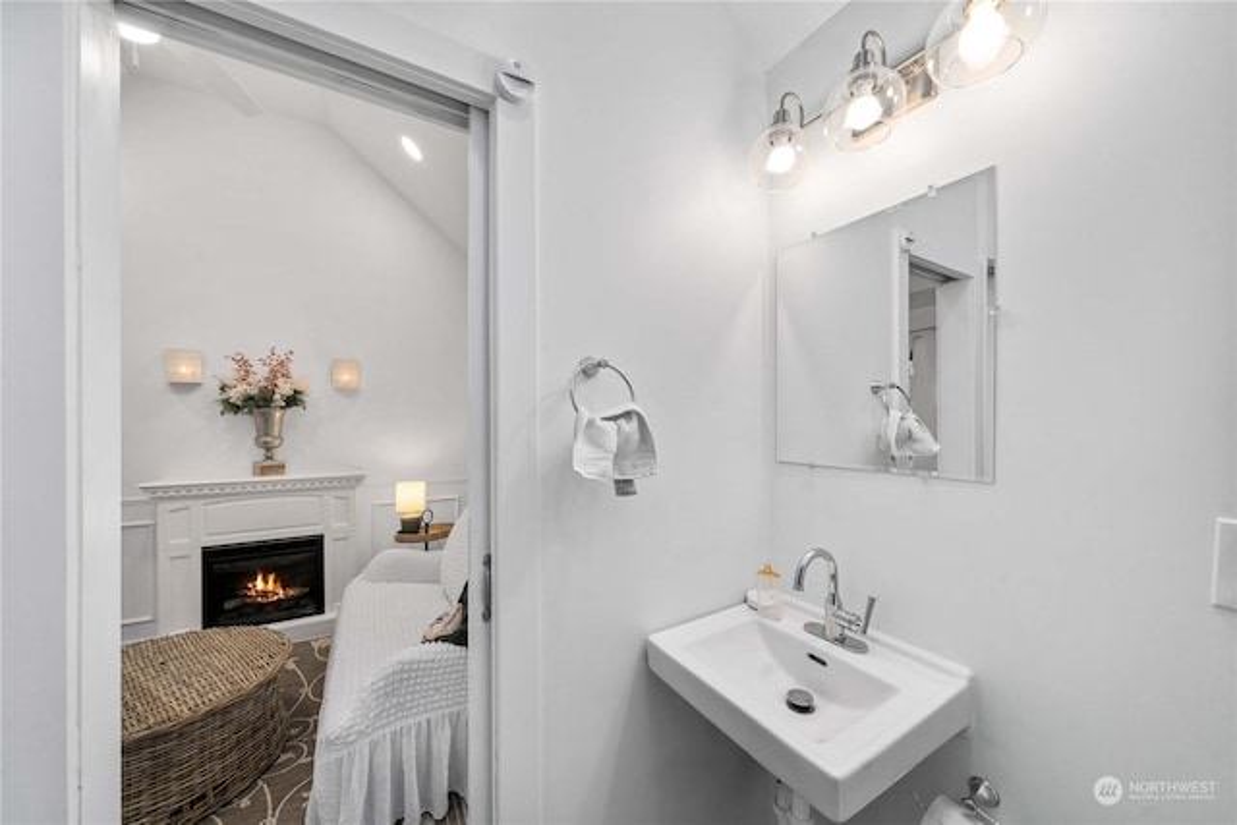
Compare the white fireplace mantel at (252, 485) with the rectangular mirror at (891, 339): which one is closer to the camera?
rectangular mirror
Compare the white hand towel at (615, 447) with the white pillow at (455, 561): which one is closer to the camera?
white hand towel
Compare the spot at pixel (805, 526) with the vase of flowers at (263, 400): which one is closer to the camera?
spot at pixel (805, 526)
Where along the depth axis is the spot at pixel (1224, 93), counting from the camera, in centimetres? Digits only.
97.0
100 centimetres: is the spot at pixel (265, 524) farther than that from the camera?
Yep
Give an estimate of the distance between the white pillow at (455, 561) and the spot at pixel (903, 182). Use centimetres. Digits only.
197.5
